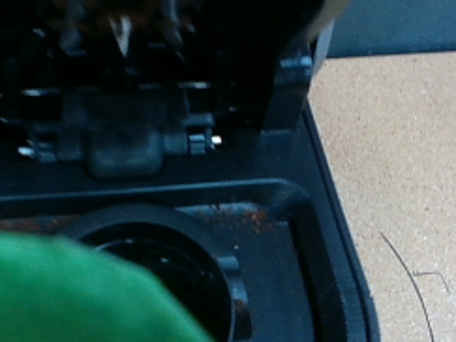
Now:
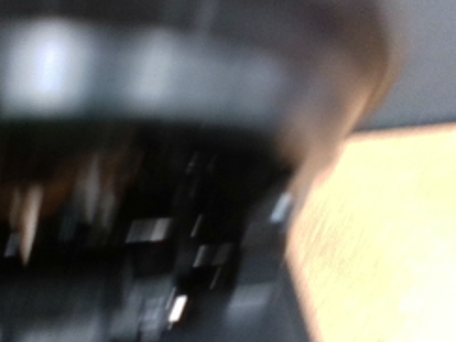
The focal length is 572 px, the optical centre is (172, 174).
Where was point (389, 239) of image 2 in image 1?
[397, 152]
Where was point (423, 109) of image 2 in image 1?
[442, 32]
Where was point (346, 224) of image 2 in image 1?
[358, 137]
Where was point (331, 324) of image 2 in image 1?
hidden
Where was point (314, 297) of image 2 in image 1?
hidden
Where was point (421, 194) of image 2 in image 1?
[432, 112]
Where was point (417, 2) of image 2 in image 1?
out of view
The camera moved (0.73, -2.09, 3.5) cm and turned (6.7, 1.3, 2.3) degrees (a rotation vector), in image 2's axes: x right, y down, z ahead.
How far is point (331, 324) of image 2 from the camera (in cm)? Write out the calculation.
Same point in image 1: hidden, so can't triangulate
Estimated depth ~ 43.2 cm
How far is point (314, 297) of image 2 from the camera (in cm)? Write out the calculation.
Same point in image 1: hidden, so can't triangulate
Estimated depth ~ 44.5 cm
